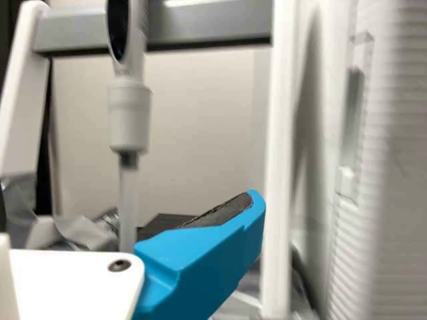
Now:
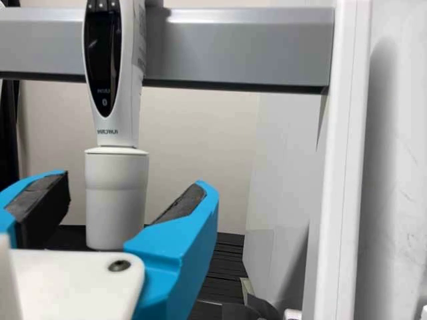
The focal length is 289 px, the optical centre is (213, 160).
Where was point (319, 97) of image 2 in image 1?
[271, 46]
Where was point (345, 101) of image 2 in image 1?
[282, 42]
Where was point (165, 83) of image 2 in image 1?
[162, 47]
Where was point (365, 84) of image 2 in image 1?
[295, 29]
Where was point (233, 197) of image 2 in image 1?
[243, 186]
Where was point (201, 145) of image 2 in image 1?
[211, 140]
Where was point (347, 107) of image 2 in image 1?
[283, 45]
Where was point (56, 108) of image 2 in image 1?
[83, 118]
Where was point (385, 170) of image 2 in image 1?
[319, 92]
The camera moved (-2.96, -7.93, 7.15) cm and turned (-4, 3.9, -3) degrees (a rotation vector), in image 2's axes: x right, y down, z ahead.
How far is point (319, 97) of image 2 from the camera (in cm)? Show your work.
Match in image 1: (271, 46)
Lens distortion: small
Corrected for the turn = (271, 46) rotated by (4, -3.9, 3) degrees = (259, 26)
Shift in y = 26 - 97 = -71 px
Pixels from centre = 26 - 160 = -134 px
Depth = (focal length * move down - pixels from centre * move ahead) / shift = (289 * (-7.93) - (-134) * 7.15) / (-71) = (-2291.77 - (-958.1)) / (-71) = -1333.67 / (-71) = 18.8 cm
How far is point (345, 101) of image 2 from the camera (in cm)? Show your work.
Match in image 1: (282, 42)
Lens distortion: small
Corrected for the turn = (282, 42) rotated by (4, -3.9, 3) degrees = (270, 23)
Shift in y = 23 - 101 = -78 px
Pixels from centre = 23 - 160 = -137 px
Depth = (focal length * move down - pixels from centre * move ahead) / shift = (289 * (-7.93) - (-137) * 7.15) / (-78) = (-2291.77 - (-979.55)) / (-78) = -1312.22 / (-78) = 16.8 cm
